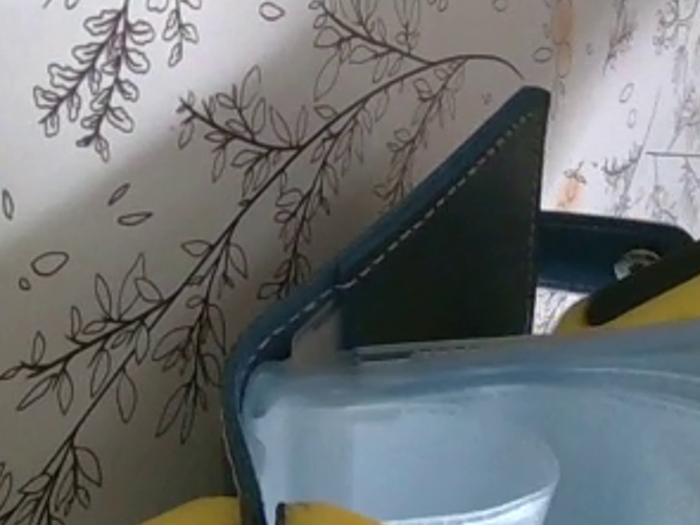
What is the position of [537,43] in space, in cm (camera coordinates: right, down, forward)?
(4.2, -5.0, 21.3)

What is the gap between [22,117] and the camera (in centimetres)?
9.8

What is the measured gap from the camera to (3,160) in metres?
0.097

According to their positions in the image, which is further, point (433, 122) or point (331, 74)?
point (433, 122)

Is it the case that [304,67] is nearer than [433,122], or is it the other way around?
[304,67]

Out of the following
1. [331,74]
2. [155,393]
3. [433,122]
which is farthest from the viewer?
[433,122]

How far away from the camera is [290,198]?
14.4 cm

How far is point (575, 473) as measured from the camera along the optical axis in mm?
128

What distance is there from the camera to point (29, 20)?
96mm

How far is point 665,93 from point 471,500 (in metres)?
0.223

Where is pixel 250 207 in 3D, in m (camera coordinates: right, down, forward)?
(-0.015, -0.008, 0.135)

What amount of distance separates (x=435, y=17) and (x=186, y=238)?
0.073 m

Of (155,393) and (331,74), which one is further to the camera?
(331,74)

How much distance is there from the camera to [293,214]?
145 mm

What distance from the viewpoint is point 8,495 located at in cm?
10.7

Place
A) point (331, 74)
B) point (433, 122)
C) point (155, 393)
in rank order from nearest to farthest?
point (155, 393) < point (331, 74) < point (433, 122)

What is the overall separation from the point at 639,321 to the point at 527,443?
0.035 m

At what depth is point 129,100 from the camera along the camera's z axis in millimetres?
111

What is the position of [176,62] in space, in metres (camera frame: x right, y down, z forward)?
(-0.022, -0.026, 0.117)

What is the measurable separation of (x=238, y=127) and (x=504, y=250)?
0.059 metres

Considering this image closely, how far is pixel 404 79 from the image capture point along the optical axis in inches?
6.55

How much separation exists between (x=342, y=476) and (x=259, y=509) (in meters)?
0.030
